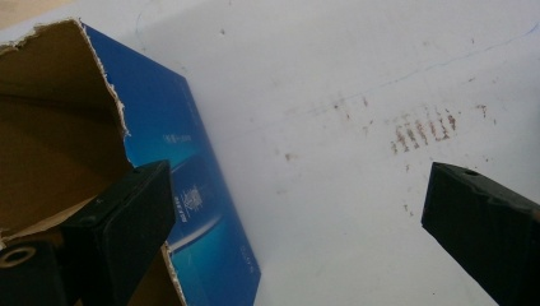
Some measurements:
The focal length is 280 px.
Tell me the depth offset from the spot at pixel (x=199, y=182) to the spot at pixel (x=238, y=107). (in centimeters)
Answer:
7.0 cm.
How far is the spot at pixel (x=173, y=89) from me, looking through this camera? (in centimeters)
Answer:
26.4 cm.
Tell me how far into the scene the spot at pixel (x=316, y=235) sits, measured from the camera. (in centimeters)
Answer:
32.1 cm.
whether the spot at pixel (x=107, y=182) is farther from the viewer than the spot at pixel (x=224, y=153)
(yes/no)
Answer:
No.
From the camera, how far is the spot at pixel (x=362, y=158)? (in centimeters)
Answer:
30.8 cm.
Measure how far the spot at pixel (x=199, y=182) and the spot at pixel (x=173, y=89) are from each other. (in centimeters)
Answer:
9.4 cm.
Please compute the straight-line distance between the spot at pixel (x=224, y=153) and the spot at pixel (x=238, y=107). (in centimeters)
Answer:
5.5 cm.
